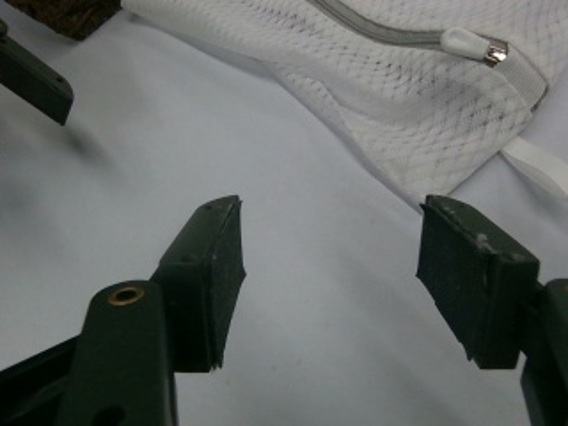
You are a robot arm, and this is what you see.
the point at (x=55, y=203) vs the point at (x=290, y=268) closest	The point at (x=290, y=268)
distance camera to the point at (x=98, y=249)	20 cm
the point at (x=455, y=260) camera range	8 cm
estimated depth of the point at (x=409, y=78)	18 cm
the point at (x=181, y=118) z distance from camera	22 cm
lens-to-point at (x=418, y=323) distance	14 cm
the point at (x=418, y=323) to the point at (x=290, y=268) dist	6 cm
